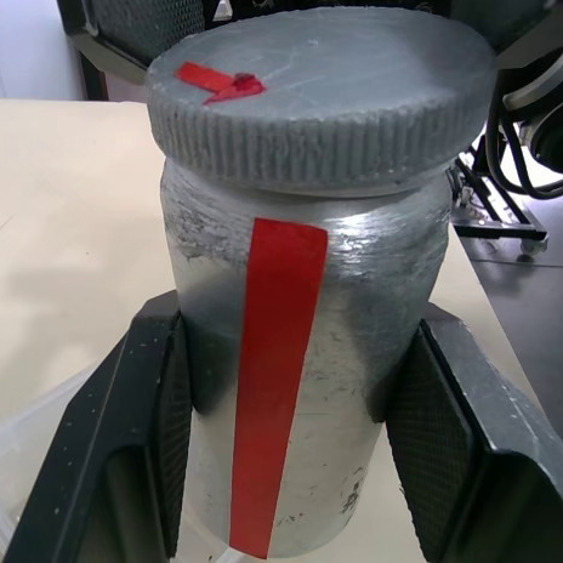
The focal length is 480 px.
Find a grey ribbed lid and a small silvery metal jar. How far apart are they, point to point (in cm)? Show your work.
Grey ribbed lid: at (381, 131), depth ≈ 5.3 cm
Small silvery metal jar: at (376, 180), depth ≈ 5.6 cm
Gap in the image plane ≈ 0.5 cm
Depth gap = 5.6 - 5.3 = 0.3 cm
Total distance = √(gap in the image plane² + depth gap²) = √(0.5² + 0.3²) = 0.6 cm
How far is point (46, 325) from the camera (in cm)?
34.1
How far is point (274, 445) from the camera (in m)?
0.08
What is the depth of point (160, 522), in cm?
6.6
